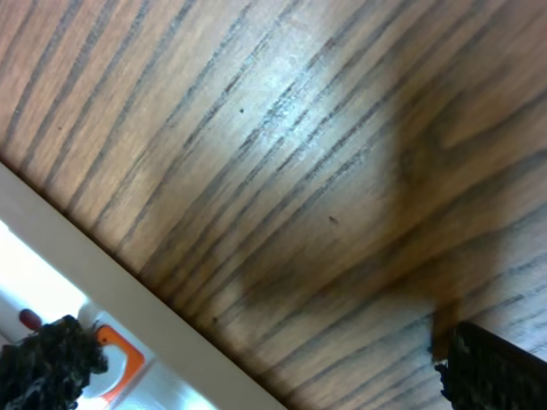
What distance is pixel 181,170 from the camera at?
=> 3.9 in
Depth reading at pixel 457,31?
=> 3.0 in
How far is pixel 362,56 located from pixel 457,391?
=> 3.3 in
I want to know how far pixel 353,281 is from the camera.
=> 3.9 in
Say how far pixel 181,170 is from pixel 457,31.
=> 2.9 in
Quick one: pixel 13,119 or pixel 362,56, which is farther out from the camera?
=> Pixel 13,119
